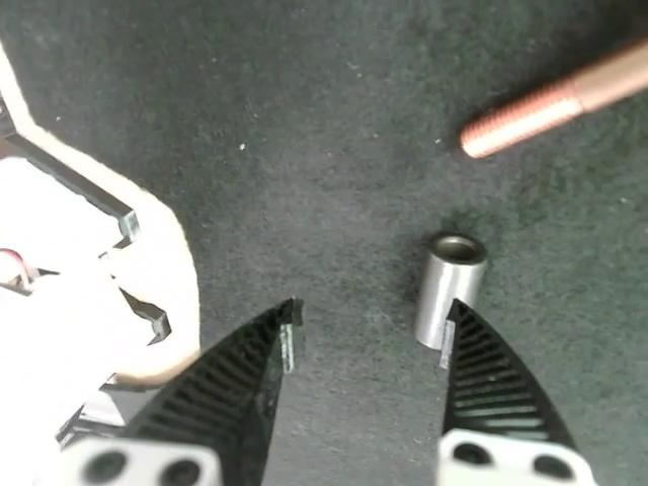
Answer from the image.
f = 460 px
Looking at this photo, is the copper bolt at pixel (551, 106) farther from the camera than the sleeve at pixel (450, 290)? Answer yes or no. No.
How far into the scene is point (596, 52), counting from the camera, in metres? 0.108 m.
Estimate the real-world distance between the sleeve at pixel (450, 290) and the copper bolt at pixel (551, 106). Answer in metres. 0.056 m.
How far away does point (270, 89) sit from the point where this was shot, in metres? 0.139 m.
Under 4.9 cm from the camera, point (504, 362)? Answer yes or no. No.
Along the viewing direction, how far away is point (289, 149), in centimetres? 14.7 cm.
